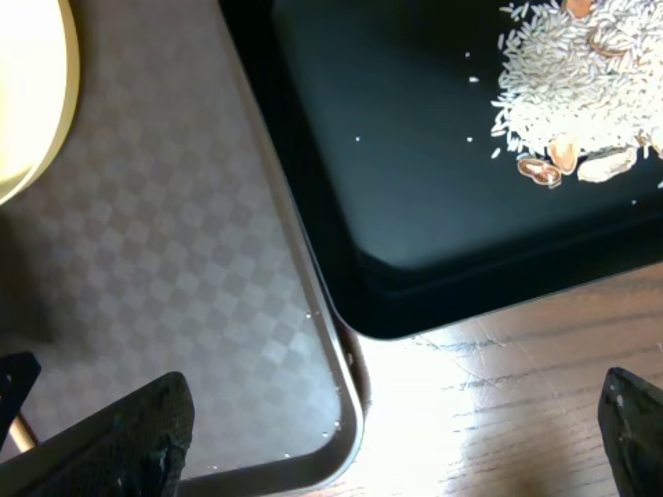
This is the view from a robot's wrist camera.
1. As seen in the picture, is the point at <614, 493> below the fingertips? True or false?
True
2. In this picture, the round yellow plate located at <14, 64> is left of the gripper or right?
left
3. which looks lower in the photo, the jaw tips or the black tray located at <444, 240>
The jaw tips
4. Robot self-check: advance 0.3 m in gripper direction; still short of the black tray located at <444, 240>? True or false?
False
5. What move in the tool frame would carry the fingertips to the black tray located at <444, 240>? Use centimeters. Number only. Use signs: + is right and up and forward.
2.9, -2.4, 14.4
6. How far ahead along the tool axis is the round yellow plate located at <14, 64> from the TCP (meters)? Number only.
0.184
